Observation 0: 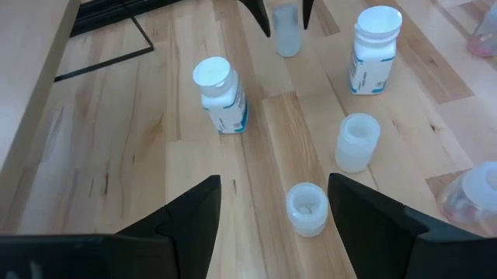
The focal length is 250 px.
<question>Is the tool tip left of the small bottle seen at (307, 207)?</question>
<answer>Yes.</answer>
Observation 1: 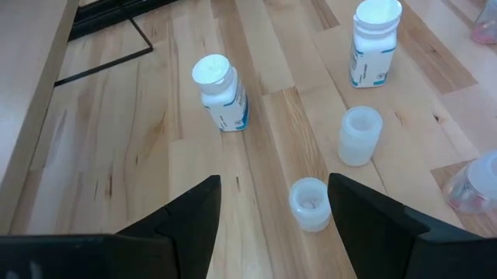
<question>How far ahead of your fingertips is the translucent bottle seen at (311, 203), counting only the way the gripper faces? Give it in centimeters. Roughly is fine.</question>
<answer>Close to 6 cm.</answer>
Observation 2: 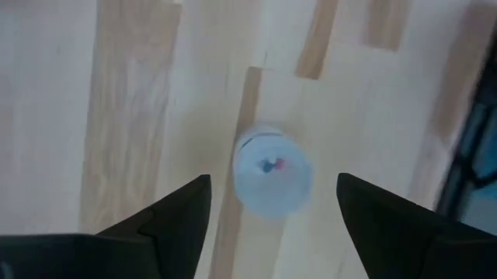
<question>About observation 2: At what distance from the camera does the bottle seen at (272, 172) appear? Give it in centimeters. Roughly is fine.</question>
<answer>I'd estimate 10 cm.</answer>
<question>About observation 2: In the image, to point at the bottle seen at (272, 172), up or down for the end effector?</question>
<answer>Move up in the image.</answer>
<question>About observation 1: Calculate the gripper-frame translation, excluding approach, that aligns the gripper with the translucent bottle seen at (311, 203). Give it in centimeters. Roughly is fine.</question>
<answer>Slide 3 cm right and 5 cm down.</answer>
